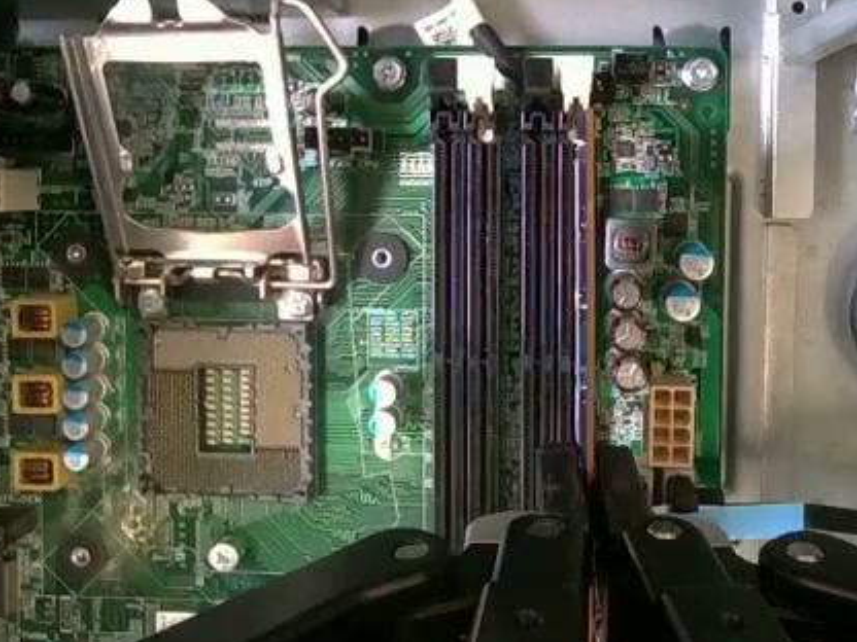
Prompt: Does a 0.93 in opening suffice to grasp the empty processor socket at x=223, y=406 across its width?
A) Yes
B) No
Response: B

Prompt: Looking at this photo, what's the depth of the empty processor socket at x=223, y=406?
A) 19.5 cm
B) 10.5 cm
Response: A

